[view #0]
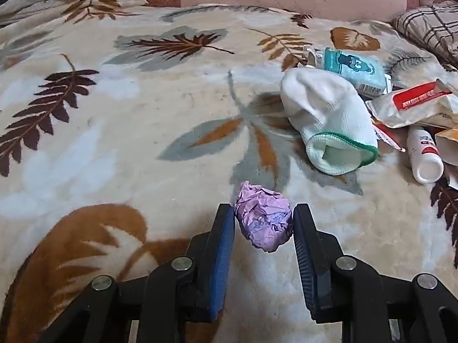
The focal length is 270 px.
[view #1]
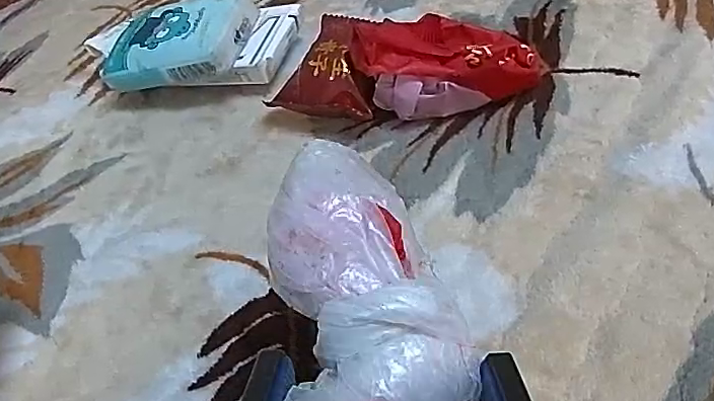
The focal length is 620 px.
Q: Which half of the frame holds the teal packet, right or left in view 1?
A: Left
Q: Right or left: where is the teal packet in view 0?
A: Right
